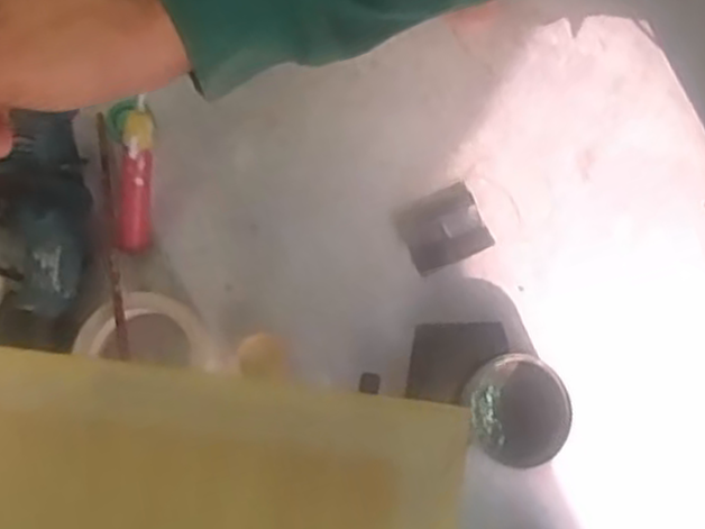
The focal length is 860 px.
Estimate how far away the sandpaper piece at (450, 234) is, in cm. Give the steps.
Edges: (404, 246), (479, 211)
Actual size ≈ 7.2 cm
Size in pixels = √((479 − 404)² + (246 − 211)²) = 83 px
Depth = focal length × actual size / size in pixels = 860 × 7.2 / 83 = 74.6 cm
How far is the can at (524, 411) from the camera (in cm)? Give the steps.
Edges: (517, 352), (517, 469)
Actual size ≈ 9.4 cm
Size in pixels = 469 − 352 = 117 px
Depth = focal length × actual size / size in pixels = 860 × 9.4 / 117 = 69.1 cm
